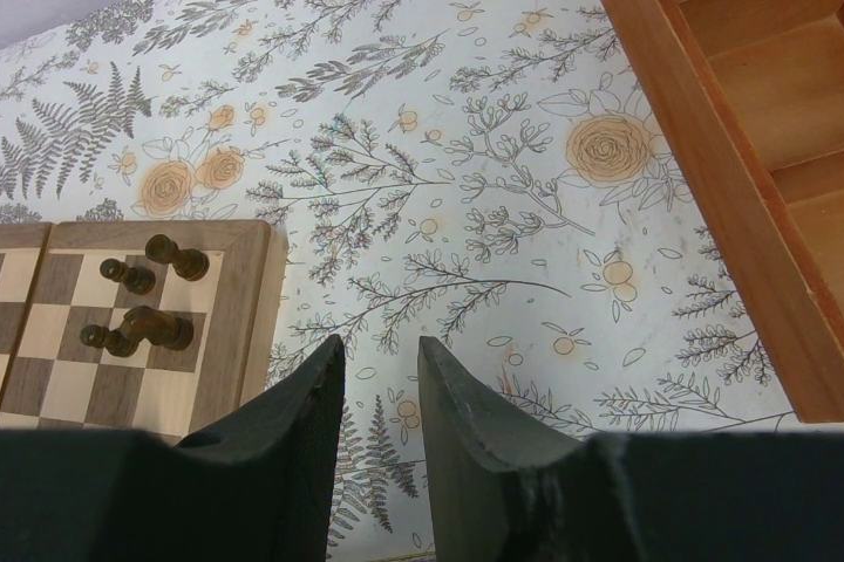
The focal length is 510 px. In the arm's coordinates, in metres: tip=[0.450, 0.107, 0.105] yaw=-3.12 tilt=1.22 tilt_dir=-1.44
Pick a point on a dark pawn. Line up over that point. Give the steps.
Dark pawn: at (191, 264)
Going straight down, the gripper lands at: (442, 389)
Error right in the picture ≈ -0.120 m
Error up in the picture ≈ 0.063 m
Picture right, in the arm's axes = (cos(yaw), sin(yaw)) = (cos(-3.12), sin(-3.12)) = (-1.000, -0.022)
Picture up, in the arm's axes = (-sin(yaw), cos(yaw)) = (0.022, -1.000)
Move = error right × picture right + error up × picture up = -0.120 × (-1.000, -0.022) + 0.063 × (0.022, -1.000) = (0.121, -0.060) m
Goal = tip + move = (0.450, 0.107) + (0.121, -0.060) = (0.571, 0.047) m
Distance to move = √(0.121² + (-0.060)²) = 0.135 m
Lined up before moving (within 0.02 m)? 0.135 ≥ 0.02, so no
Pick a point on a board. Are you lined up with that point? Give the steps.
Board: at (163, 391)
Going straight down, the gripper lands at: (442, 389)
Error right in the picture ≈ -0.136 m
Error up in the picture ≈ 0.001 m
Picture right, in the arm's axes = (cos(yaw), sin(yaw)) = (cos(-3.12), sin(-3.12)) = (-1.000, -0.022)
Picture up, in the arm's axes = (-sin(yaw), cos(yaw)) = (0.022, -1.000)
Move = error right × picture right + error up × picture up = -0.136 × (-1.000, -0.022) + 0.001 × (0.022, -1.000) = (0.136, 0.002) m
Goal = tip + move = (0.450, 0.107) + (0.136, 0.002) = (0.586, 0.109) m
Distance to move = √(0.136² + 0.002²) = 0.136 m
Lined up (within 0.02 m)? 0.136 ≥ 0.02, so no
